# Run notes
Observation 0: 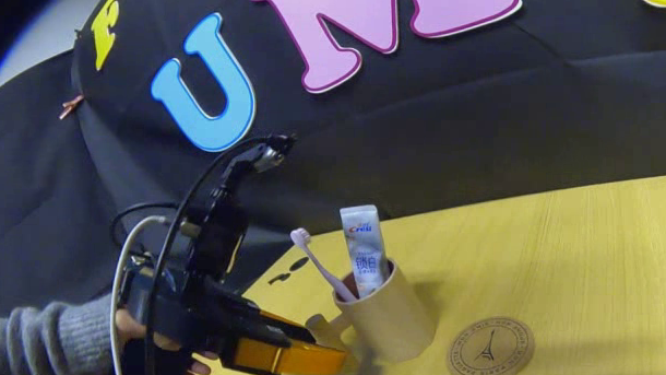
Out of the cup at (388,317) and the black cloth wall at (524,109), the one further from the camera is the black cloth wall.
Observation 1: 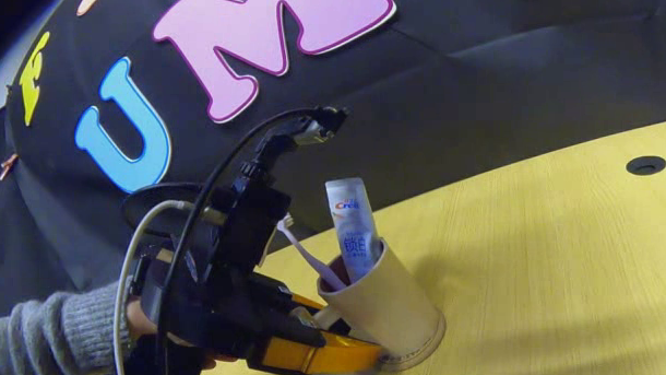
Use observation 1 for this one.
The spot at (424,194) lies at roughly 59.1 cm from the camera.
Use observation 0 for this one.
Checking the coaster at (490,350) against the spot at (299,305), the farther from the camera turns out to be the spot at (299,305).
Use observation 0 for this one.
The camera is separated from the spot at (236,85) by 65.8 cm.
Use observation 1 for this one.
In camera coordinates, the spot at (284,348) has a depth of 21.7 cm.
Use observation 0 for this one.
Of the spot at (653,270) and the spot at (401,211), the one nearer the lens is the spot at (653,270).
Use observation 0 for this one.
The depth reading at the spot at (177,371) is 22.1 cm.
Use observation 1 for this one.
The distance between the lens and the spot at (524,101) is 43.4 cm.
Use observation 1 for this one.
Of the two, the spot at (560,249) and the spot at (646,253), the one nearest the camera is the spot at (646,253).
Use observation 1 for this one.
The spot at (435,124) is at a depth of 50.6 cm.
